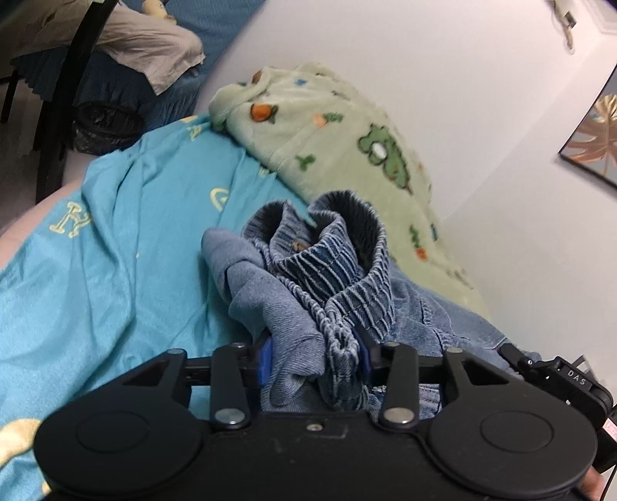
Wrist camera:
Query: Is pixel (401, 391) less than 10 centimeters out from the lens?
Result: yes
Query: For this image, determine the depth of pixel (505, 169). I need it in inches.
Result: 42 inches
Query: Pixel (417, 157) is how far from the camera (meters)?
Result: 1.02 meters
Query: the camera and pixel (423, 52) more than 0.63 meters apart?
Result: yes
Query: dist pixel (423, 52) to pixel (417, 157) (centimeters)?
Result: 46 centimeters
